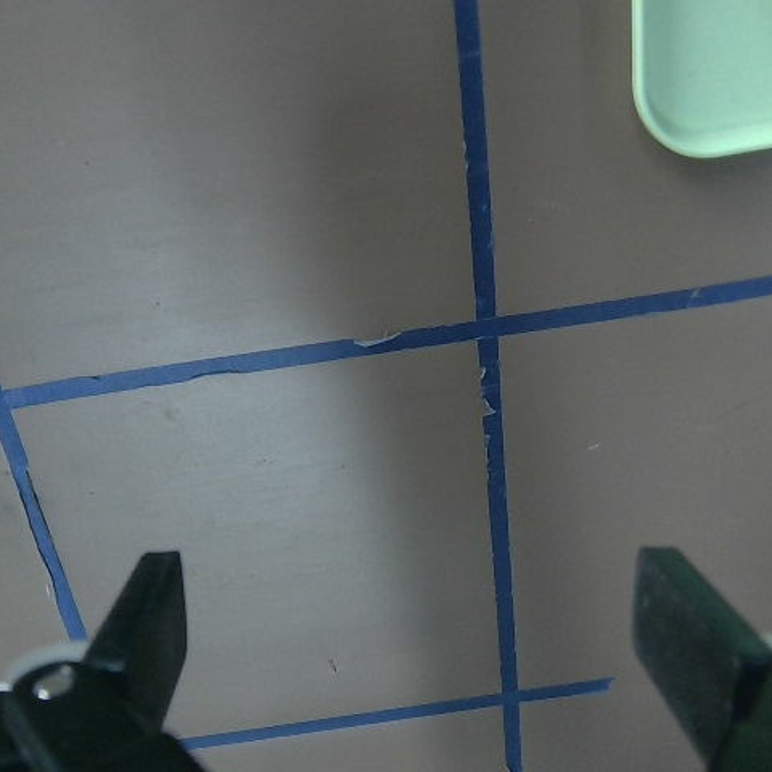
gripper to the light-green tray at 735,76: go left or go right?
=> right
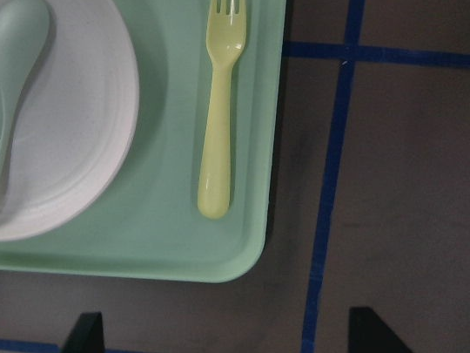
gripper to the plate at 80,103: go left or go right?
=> left
